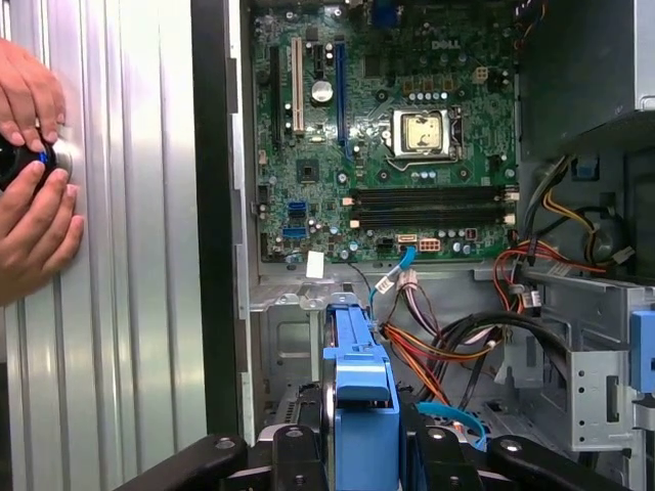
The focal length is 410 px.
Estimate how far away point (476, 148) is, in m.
0.383
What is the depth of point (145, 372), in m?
0.413
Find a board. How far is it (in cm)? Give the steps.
Location: (422, 63)
Endpoints: (256, 136), (514, 130)
Apparent size = √((514 - 256)² + (136 - 130)²) = 258 px
Actual size ≈ 24.6 cm
Distance from the camera = focal length × actual size / apparent size = 410 × 24.6 / 258 = 39.1 cm
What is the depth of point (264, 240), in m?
0.388
